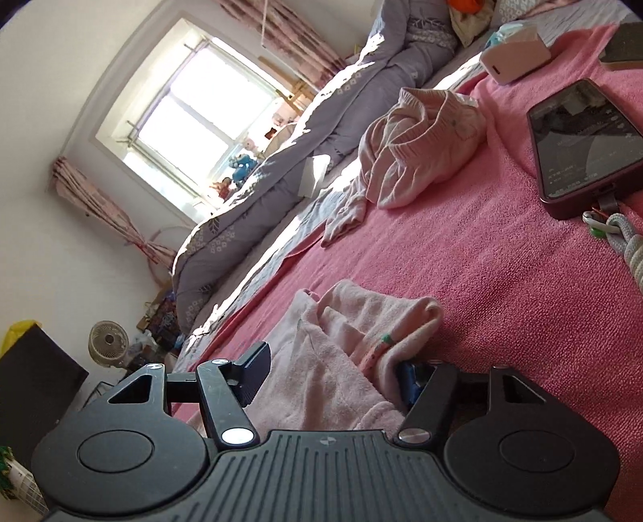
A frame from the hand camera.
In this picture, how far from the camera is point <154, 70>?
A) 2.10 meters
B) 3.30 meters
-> A
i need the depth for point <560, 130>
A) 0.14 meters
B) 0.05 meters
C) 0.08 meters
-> A
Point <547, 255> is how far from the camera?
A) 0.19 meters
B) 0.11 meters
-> B
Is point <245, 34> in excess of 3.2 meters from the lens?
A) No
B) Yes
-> A
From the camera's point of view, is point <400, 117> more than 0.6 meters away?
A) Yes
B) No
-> B
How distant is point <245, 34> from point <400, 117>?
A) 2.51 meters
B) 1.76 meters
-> A
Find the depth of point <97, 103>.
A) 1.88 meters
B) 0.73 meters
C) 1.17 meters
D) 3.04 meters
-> A
